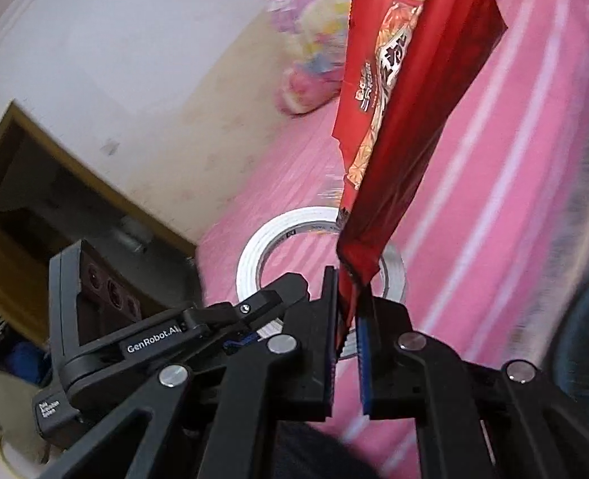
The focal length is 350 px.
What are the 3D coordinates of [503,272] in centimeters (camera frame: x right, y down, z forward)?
(23.1, 4.4, 33.8)

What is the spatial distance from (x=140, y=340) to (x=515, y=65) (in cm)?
53.2

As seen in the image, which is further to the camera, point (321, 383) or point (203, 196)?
point (203, 196)

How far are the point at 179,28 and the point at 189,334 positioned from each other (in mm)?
2178

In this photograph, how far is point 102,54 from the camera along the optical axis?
65.29 inches

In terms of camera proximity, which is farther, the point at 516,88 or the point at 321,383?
the point at 516,88

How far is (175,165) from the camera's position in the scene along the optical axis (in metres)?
1.94

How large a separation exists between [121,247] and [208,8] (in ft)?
9.75

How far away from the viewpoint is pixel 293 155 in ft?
3.69

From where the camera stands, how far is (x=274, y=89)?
200.5 centimetres

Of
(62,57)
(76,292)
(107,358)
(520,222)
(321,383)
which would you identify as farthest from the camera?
(62,57)

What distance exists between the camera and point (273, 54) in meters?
1.96

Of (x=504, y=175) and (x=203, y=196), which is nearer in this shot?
(x=504, y=175)

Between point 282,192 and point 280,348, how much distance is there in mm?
905

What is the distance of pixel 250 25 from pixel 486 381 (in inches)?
90.41

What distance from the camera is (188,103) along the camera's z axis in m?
1.89

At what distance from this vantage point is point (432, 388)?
62mm

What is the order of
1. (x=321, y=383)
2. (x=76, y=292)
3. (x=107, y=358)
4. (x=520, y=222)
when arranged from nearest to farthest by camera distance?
(x=321, y=383), (x=107, y=358), (x=76, y=292), (x=520, y=222)

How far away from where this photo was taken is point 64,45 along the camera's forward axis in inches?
61.45

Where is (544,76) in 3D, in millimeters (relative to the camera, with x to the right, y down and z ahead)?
(348, -222, 354)

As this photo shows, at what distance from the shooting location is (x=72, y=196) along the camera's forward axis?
345.9 centimetres

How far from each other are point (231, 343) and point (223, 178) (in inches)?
76.58

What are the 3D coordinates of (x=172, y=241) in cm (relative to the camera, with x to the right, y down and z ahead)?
(-73.6, 2.5, 201.8)
